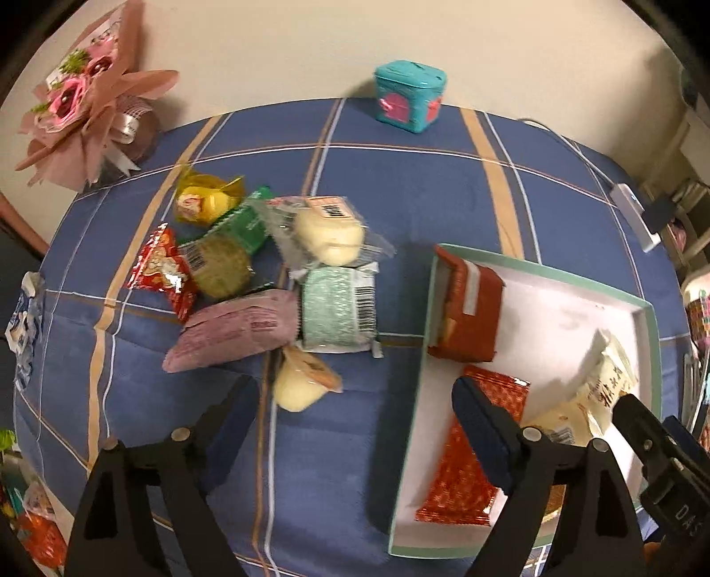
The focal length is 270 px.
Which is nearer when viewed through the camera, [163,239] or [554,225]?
[163,239]

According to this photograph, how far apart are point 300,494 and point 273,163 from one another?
33.5 centimetres

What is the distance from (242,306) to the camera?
0.174 metres

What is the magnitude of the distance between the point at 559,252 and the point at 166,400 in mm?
412

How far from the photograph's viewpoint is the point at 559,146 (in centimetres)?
30.8

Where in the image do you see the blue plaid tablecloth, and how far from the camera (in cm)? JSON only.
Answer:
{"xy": [400, 187], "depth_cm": 26.0}

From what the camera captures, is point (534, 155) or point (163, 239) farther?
point (534, 155)

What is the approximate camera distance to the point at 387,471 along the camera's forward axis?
6.56 inches

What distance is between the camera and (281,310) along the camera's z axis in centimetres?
18.5

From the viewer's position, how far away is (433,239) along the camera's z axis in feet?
0.770

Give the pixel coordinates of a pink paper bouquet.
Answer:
(89,107)

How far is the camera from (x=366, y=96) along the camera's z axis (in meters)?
0.348

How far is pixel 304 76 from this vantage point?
0.315 meters

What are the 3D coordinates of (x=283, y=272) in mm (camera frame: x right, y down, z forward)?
(-61, -28, 229)

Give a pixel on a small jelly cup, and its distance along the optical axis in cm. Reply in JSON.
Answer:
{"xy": [302, 382], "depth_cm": 16.4}

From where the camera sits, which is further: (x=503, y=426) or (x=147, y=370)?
(x=147, y=370)

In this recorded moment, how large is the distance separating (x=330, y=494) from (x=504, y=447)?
0.488 feet

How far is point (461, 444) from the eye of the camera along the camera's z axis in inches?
6.38

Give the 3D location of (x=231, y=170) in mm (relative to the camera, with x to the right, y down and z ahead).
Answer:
(-154, -169, 287)

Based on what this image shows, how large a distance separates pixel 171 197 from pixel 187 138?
16.9 cm
